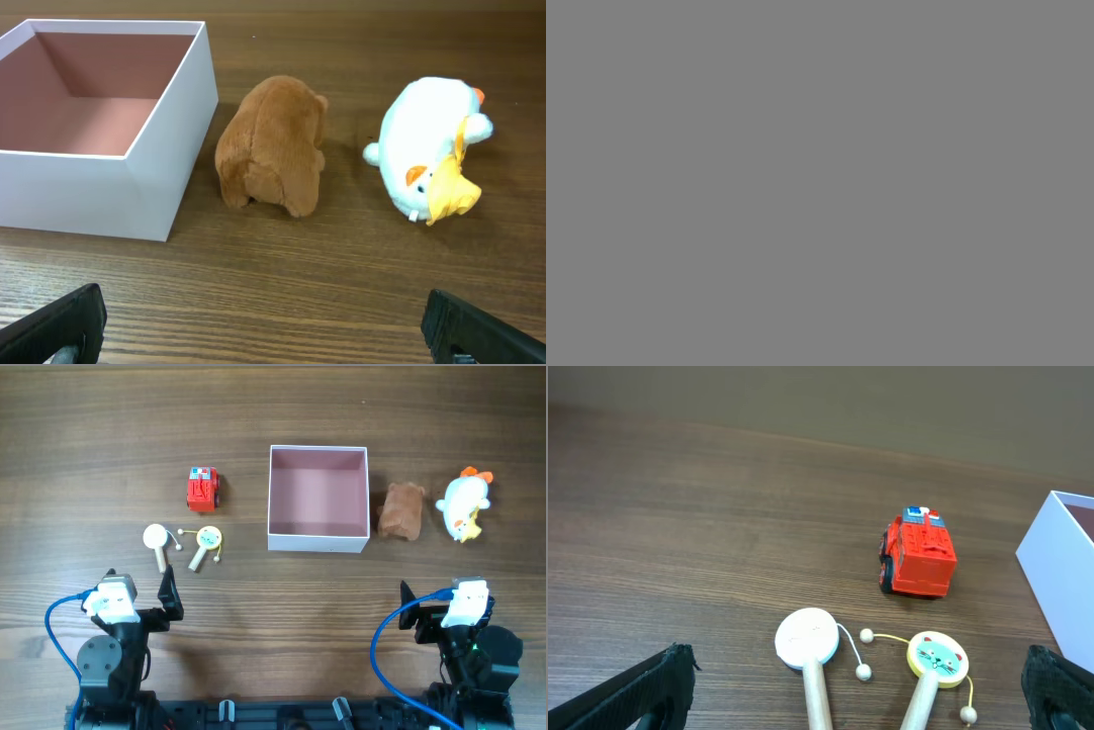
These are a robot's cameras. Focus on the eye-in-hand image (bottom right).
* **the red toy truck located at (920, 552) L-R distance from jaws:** 0.05 m to the right.
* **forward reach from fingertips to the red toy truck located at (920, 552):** 0.19 m.
